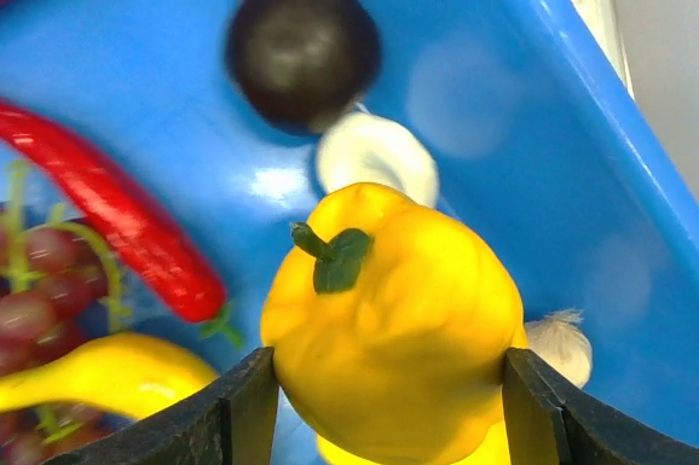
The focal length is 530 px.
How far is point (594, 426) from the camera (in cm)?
8.7
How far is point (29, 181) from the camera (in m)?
0.215
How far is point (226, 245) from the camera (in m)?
0.251
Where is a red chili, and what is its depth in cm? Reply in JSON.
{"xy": [145, 238], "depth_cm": 21.6}
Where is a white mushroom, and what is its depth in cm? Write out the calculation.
Pixel: (370, 150)
Endpoints: (318, 147), (435, 165)
Size in the image = sqrt((435 - 318)**2 + (165 - 147)**2) = 118 px
True size ~ 5.6 cm
Distance from the camera = focal length * true size / size in the image = 530 * 5.6 / 118 = 25.2 cm
